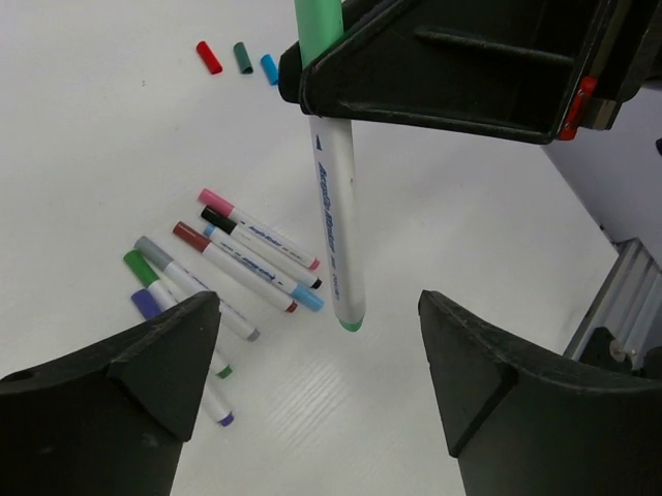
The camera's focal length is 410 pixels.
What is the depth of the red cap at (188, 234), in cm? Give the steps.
Physical size ≈ 2.9 cm
Edge pixels: (176, 226), (206, 247)
Apparent size = √((206 - 176)² + (247 - 226)²) = 37 px
Depth = focal length · physical size / apparent size = 410 · 2.9 / 37 = 32.1 cm
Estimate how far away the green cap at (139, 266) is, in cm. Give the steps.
Physical size ≈ 3.0 cm
Edge pixels: (128, 252), (152, 282)
Apparent size = √((152 - 128)² + (282 - 252)²) = 38 px
Depth = focal length · physical size / apparent size = 410 · 3.0 / 38 = 32.4 cm
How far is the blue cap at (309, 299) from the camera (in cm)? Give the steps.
Physical size ≈ 2.8 cm
Edge pixels: (296, 288), (319, 308)
Apparent size = √((319 - 296)² + (308 - 288)²) = 30 px
Depth = focal length · physical size / apparent size = 410 · 2.8 / 30 = 38.3 cm
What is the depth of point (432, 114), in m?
0.124
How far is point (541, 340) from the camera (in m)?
0.488
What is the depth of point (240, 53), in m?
0.403
